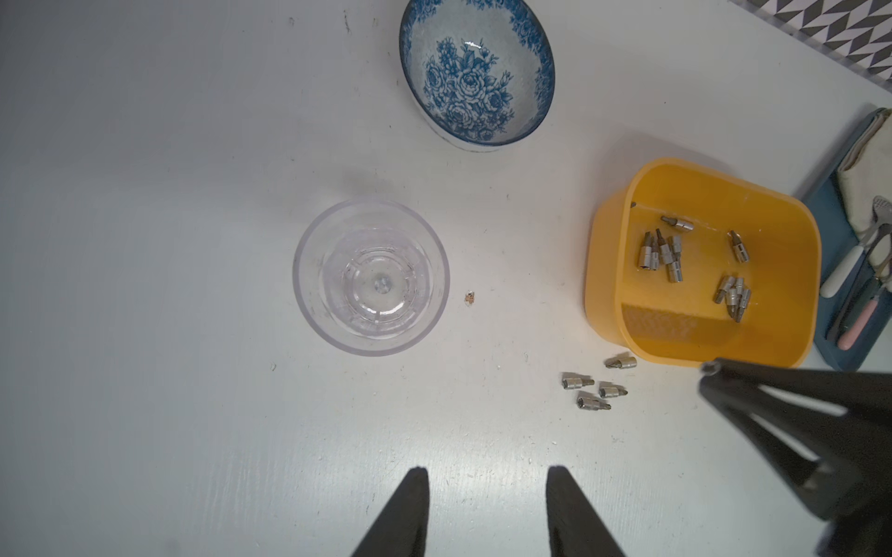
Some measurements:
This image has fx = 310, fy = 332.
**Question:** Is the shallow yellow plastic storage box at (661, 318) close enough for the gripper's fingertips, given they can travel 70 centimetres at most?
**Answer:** yes

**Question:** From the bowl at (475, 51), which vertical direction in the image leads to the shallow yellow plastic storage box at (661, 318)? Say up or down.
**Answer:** down

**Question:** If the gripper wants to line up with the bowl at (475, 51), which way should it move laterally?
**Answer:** right

